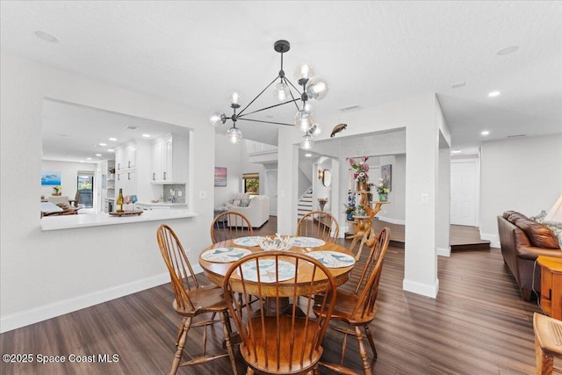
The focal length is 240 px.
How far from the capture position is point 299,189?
11.1 meters

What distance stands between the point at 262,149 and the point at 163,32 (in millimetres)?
7721

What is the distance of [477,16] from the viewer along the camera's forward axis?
166 cm

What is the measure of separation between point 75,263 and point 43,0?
237 centimetres

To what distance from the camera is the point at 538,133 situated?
5125mm

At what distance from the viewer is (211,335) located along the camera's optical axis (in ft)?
6.93

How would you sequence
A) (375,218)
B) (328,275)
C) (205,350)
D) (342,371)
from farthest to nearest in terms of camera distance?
1. (375,218)
2. (205,350)
3. (342,371)
4. (328,275)

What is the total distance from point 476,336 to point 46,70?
187 inches

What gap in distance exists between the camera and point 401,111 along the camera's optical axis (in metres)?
3.22

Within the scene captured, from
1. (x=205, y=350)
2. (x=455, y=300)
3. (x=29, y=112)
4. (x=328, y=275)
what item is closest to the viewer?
(x=328, y=275)

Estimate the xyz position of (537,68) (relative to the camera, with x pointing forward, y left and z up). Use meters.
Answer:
(2.38, -2.55, 1.18)

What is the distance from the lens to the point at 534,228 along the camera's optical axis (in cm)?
288

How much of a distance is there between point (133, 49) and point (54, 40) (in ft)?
1.96

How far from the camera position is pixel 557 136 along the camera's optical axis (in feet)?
17.2

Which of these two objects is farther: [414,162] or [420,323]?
[414,162]

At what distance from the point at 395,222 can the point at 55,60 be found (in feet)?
28.3

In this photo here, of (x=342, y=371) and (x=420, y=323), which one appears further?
(x=420, y=323)

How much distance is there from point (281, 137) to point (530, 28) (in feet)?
10.9

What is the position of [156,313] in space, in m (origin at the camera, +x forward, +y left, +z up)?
(2.47, 1.28, -1.29)

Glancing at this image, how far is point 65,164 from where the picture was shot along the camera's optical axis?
10.9m

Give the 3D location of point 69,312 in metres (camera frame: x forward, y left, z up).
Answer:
(2.47, 2.18, -1.29)

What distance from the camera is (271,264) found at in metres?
1.65
